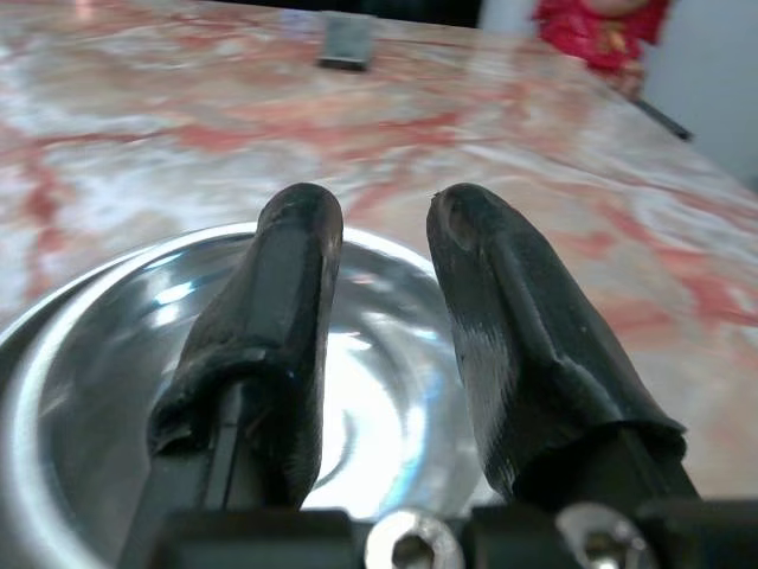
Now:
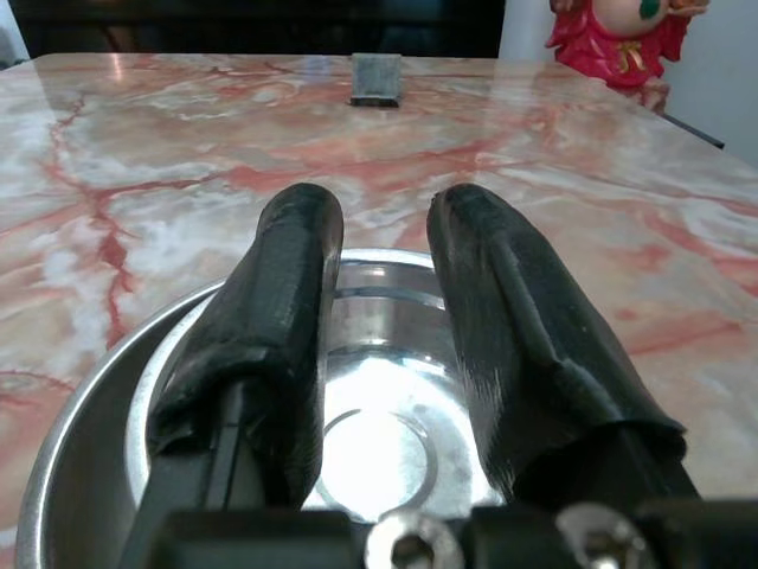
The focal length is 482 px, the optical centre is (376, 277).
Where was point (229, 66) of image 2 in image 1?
[194, 14]
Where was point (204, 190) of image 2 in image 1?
[150, 146]
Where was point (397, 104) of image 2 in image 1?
[366, 69]
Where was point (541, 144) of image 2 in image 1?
[508, 121]
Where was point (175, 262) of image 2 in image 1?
[109, 221]
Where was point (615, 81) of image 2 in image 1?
[594, 61]
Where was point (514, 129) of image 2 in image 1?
[483, 104]
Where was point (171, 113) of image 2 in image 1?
[124, 59]
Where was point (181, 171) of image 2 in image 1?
[128, 124]
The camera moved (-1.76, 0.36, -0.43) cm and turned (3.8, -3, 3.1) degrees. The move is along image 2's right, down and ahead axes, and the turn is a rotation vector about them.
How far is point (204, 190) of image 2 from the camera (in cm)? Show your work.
Same point in image 1: (150, 146)
Lens distortion: small
Without the rotation = (150, 146) rotated by (-3.8, 3, -3.1) degrees = (177, 194)
Disparity in x = 177 - 204 = -27 px
Pixels from centre = 177 - 376 = -199 px
Depth = (focal length * move right - pixels from centre * move ahead) / disparity = (482 * (-1.76) - (-199) * (-0.43)) / (-27) = (-848.32 - 85.57) / (-27) = -933.89 / (-27) = 34.6 cm
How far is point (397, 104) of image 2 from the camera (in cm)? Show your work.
Same point in image 1: (366, 69)
Lens distortion: small
Without the rotation = (366, 69) rotated by (-3.8, 3, -3.1) degrees = (381, 106)
Disparity in x = 381 - 397 = -16 px
Pixels from centre = 381 - 376 = 5 px
Depth = (focal length * move right - pixels from centre * move ahead) / disparity = (482 * (-1.76) - 5 * (-0.43)) / (-16) = (-848.32 - (-2.15)) / (-16) = -846.17 / (-16) = 52.9 cm
